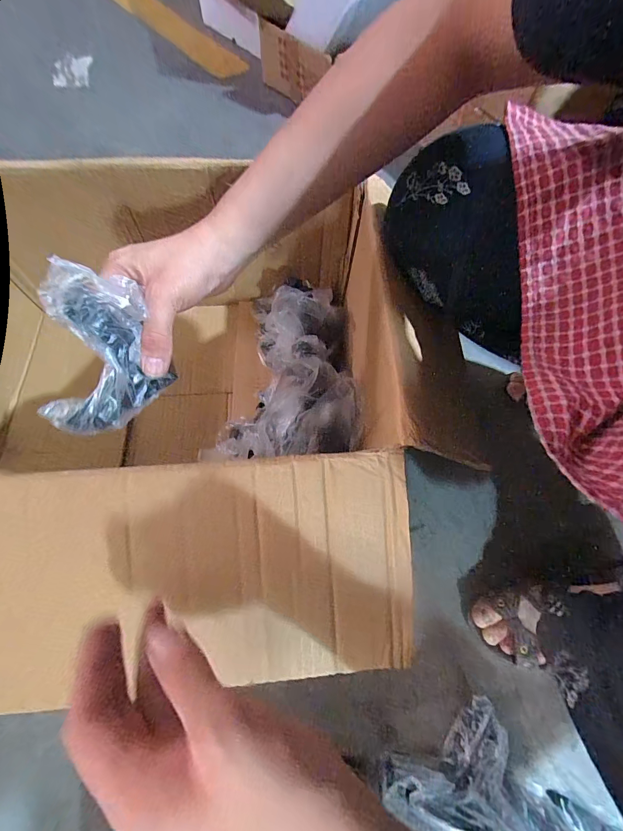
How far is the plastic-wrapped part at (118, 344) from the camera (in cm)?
29.3
